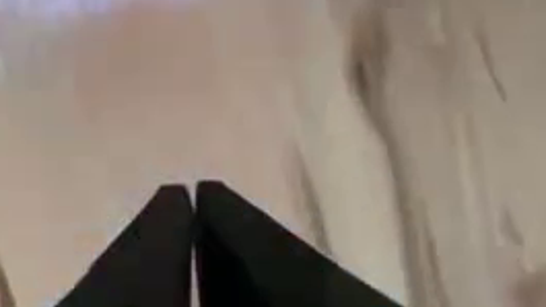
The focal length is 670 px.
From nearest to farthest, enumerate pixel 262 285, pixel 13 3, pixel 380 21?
pixel 262 285
pixel 13 3
pixel 380 21

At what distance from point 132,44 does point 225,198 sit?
0.126 m

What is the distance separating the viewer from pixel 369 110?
0.802 feet

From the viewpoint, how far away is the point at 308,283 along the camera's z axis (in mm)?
74

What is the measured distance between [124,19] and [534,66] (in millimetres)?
149

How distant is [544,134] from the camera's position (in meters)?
0.269

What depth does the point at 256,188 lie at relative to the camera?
0.780 feet

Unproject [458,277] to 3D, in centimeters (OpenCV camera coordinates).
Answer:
(6.7, 4.5, 27.1)

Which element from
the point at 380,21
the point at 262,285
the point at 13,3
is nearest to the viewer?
the point at 262,285

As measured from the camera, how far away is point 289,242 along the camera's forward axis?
3.35 inches

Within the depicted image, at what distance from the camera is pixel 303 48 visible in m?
0.232

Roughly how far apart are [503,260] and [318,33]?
114 mm

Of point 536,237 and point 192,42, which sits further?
point 536,237

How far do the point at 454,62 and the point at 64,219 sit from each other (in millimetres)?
146

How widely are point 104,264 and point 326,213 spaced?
7.01 inches

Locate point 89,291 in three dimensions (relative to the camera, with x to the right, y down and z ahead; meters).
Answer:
(-0.019, 0.014, 0.067)

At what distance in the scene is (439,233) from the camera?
26.4 centimetres

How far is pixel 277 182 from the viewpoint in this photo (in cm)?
24.0

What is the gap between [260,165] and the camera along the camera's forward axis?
0.236 m

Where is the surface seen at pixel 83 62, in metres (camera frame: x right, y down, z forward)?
(-0.061, -0.029, 0.209)

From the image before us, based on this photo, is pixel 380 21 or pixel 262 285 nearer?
pixel 262 285

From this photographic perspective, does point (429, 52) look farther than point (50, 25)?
Yes

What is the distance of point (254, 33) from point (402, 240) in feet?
0.311
